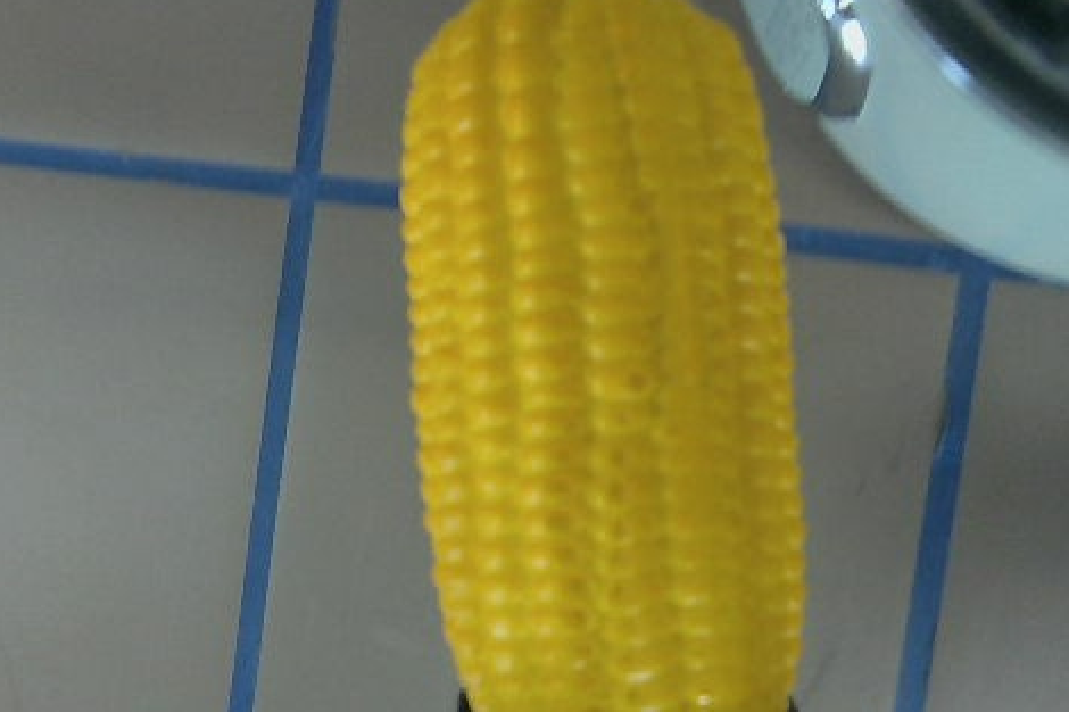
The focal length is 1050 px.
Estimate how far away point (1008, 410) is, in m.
0.336
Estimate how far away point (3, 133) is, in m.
0.396
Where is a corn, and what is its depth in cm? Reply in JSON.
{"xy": [594, 253], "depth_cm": 12.1}
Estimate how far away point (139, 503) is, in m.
0.389
